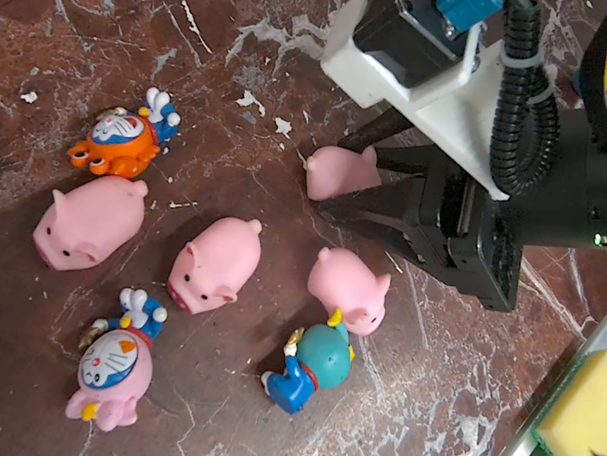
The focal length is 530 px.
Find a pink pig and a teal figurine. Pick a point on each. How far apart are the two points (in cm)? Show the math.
Pink pig: at (215, 265), depth ~ 24.3 cm
Teal figurine: at (320, 353), depth ~ 25.3 cm
Gap across the image ~ 6.3 cm
Depth gap = 25.3 - 24.3 = 1.0 cm
Total distance = sqrt(gap across the image**2 + depth gap**2) = sqrt(6.3**2 + 1.0**2) = 6.4 cm
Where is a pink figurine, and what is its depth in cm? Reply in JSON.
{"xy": [90, 219], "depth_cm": 22.4}
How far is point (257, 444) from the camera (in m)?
0.25
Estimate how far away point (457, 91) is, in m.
0.20
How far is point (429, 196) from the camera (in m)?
0.23
